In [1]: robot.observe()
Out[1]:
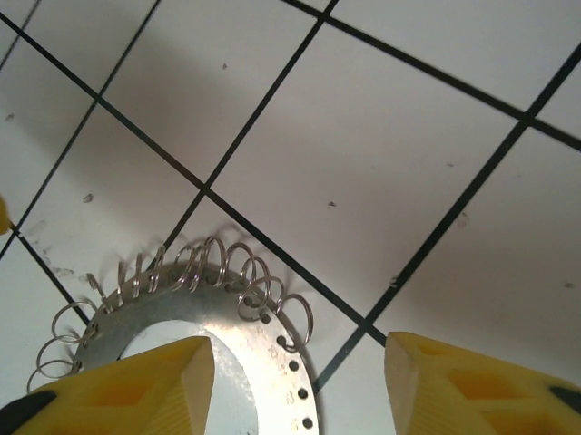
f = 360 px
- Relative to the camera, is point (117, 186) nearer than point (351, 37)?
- No.
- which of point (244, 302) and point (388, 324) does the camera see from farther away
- Point (244, 302).
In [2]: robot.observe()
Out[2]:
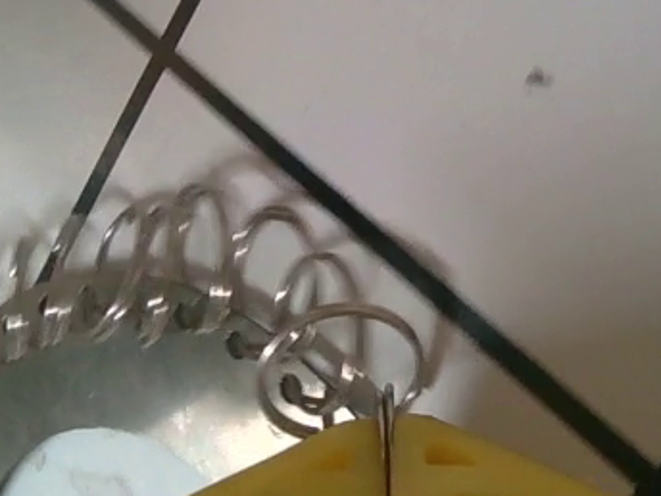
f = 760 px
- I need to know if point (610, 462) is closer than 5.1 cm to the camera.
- No.
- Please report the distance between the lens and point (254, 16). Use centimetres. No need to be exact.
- 12 cm.
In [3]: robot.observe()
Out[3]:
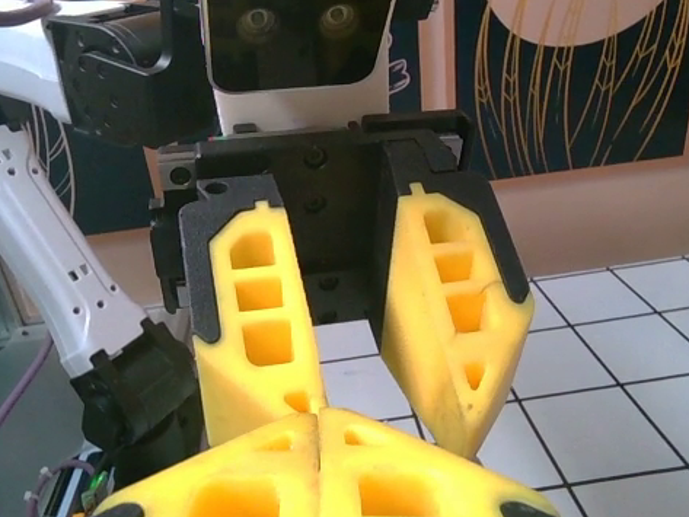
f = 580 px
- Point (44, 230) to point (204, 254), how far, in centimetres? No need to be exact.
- 35 cm.
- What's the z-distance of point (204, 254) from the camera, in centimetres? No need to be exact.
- 13 cm.
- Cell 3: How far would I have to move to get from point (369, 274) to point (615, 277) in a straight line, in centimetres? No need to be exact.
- 65 cm.
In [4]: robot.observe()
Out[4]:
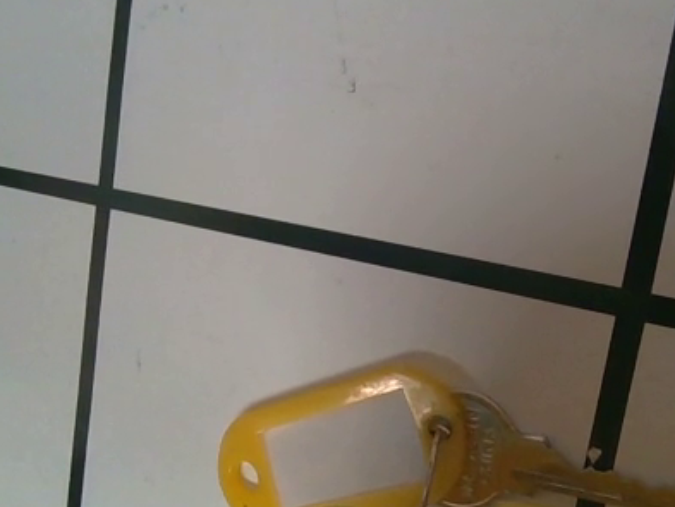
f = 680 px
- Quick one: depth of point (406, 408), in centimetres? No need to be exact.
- 11 cm.
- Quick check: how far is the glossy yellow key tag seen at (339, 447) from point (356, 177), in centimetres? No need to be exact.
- 4 cm.
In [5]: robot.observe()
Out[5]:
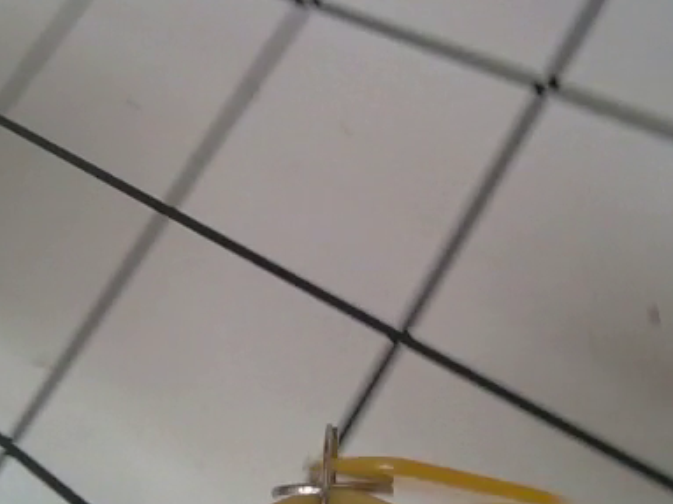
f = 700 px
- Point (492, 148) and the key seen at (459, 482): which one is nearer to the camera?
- The key seen at (459, 482).
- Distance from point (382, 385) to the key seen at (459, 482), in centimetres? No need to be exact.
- 4 cm.
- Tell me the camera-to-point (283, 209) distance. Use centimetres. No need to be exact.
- 25 cm.
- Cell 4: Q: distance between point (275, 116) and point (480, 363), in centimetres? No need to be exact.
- 5 cm.
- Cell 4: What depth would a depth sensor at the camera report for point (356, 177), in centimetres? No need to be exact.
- 11 cm.
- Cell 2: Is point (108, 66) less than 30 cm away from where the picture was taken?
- Yes.
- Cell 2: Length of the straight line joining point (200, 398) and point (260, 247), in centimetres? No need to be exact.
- 3 cm.
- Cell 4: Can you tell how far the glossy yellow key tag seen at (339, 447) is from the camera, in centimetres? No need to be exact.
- 11 cm.
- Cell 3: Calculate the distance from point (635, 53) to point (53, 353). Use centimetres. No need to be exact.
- 82 cm.
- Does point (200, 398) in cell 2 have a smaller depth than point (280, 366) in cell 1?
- Yes.
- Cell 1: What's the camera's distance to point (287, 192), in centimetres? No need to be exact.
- 16 cm.
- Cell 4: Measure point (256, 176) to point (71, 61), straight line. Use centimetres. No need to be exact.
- 5 cm.
